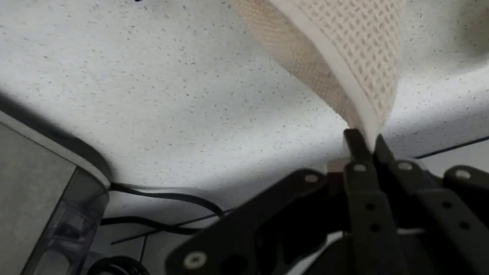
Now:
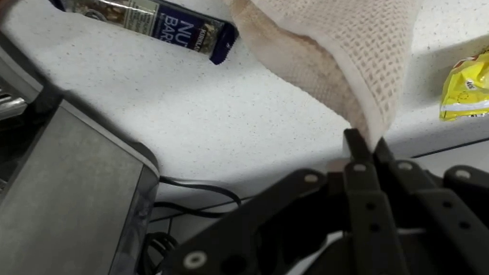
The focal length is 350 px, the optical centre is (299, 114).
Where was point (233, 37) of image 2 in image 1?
out of view
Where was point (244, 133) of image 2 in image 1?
[214, 120]
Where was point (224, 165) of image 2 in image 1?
[196, 166]
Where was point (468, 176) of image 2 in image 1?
on the gripper
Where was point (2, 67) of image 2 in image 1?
out of view
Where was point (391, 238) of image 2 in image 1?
on the gripper
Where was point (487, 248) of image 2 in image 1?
on the gripper
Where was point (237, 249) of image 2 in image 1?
on the gripper
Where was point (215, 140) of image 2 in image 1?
[176, 132]
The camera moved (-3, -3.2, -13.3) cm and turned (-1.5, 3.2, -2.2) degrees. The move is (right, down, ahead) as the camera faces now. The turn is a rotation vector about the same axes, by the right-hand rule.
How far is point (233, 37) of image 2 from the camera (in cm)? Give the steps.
In image 1: out of view, so can't triangulate
Depth by eye ≈ 33.9 cm
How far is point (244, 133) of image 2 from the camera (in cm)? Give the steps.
In image 1: (214, 120)
Lens distortion: small
Corrected for the turn = (214, 120) rotated by (1.5, -3.2, 2.2) degrees = (193, 107)
Parallax in x = 193 - 244 = -51 px
Pixels from centre = 193 - 299 = -106 px
Depth = (focal length * move right - pixels from centre * move ahead) / parallax = (350 * (-3) - (-106) * (-13.3)) / (-51) = (-1050 - 1409.8) / (-51) = -2459.8 / (-51) = 48.2 cm
